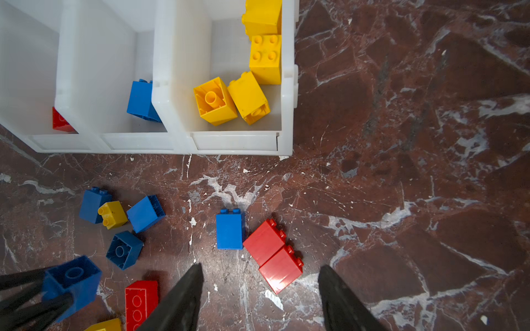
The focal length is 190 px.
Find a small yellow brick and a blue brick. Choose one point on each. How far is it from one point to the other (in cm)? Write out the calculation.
Small yellow brick: pixel (111, 211), depth ≈ 25.3 cm
Blue brick: pixel (74, 277), depth ≈ 18.7 cm
Difference across the image ≈ 4.9 cm
Depth difference = 25.3 - 18.7 = 6.6 cm
Straight-line distance = √(difference across the image² + depth difference²) = √(4.9² + 6.6²) = 8.2 cm
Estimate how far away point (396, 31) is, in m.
0.207
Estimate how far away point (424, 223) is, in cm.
19.3
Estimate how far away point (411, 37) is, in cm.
20.4
